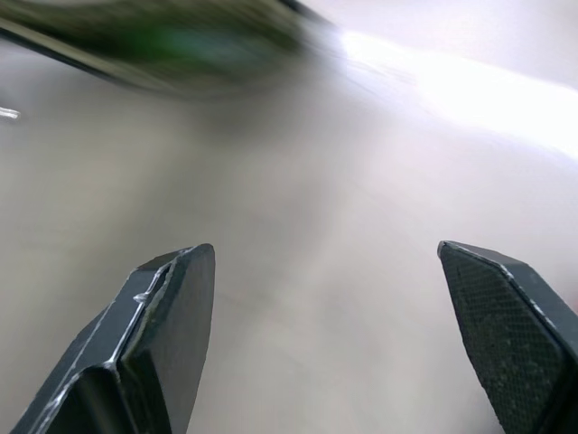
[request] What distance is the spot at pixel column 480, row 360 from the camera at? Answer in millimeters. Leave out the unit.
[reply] 78
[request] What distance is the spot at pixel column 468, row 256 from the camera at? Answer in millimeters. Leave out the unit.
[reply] 84
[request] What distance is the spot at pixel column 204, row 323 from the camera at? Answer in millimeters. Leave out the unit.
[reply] 85
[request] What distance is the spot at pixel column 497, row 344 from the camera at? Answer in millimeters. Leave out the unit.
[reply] 72
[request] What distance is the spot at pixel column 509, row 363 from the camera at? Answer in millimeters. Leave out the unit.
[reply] 68
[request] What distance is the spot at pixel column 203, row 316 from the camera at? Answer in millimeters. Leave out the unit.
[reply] 84
